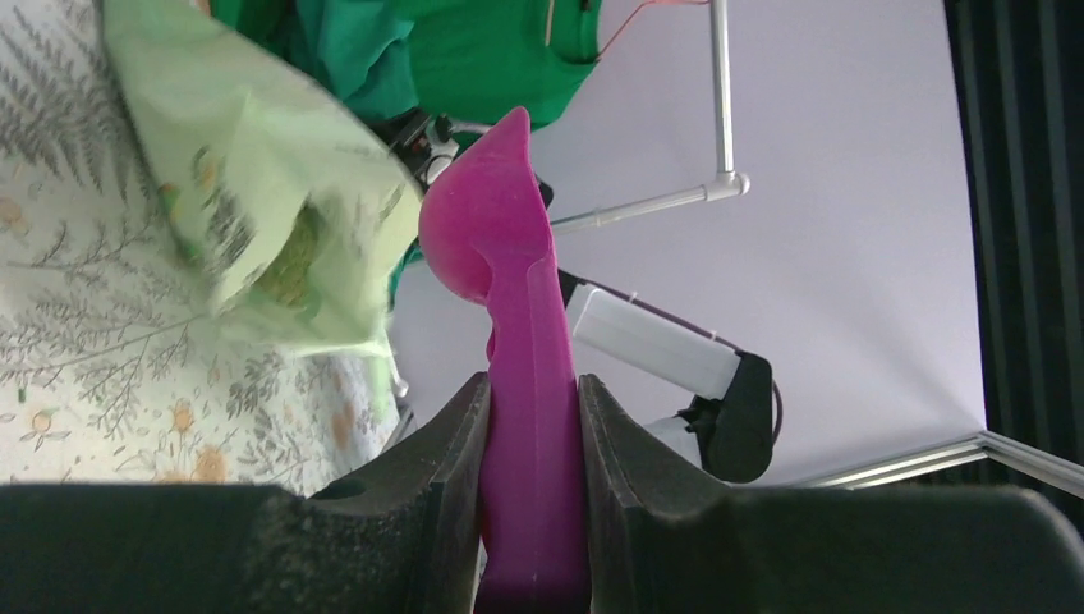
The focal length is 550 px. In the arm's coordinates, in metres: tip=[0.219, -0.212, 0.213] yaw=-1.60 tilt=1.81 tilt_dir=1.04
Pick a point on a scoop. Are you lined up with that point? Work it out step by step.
Scoop: pixel (499, 230)
Spot straight below the gripper: left of the picture
Gap right in the picture ≈ -0.054 m, after correcting for the viewing angle (in raw pixels, the point is right of the landing spot)
Gap up in the picture ≈ 0.021 m
Picture right, in the arm's axes = (cos(yaw), sin(yaw)) = (cos(-1.60), sin(-1.60)) = (-0.029, -1.000)
Picture up, in the arm's axes = (-sin(yaw), cos(yaw)) = (1.000, -0.029)
Move = gap right × picture right + gap up × picture up = -0.054 × (-0.029, -1.000) + 0.021 × (1.000, -0.029) = (0.023, 0.053) m
Goal = tip + move = (0.219, -0.212) + (0.023, 0.053) = (0.242, -0.159) m
Length of the move = √(0.023² + 0.053²) = 0.058 m
Lined up (within 0.02 m)? 0.058 ≥ 0.02, so no
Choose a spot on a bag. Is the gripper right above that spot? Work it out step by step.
Bag: pixel (243, 168)
Spot straight below the gripper: left of the picture
Gap right in the picture ≈ -0.150 m, after correcting for the viewing angle (in raw pixels, the point is right of the landing spot)
Gap up in the picture ≈ 0.099 m
Picture right, in the arm's axes = (cos(yaw), sin(yaw)) = (cos(-1.60), sin(-1.60)) = (-0.029, -1.000)
Picture up, in the arm's axes = (-sin(yaw), cos(yaw)) = (1.000, -0.029)
Move = gap right × picture right + gap up × picture up = -0.150 × (-0.029, -1.000) + 0.099 × (1.000, -0.029) = (0.103, 0.147) m
Goal = tip + move = (0.219, -0.212) + (0.103, 0.147) = (0.322, -0.065) m
Length of the move = √(0.103² + 0.147²) = 0.179 m
Lined up (within 0.02 m)? 0.179 ≥ 0.02, so no
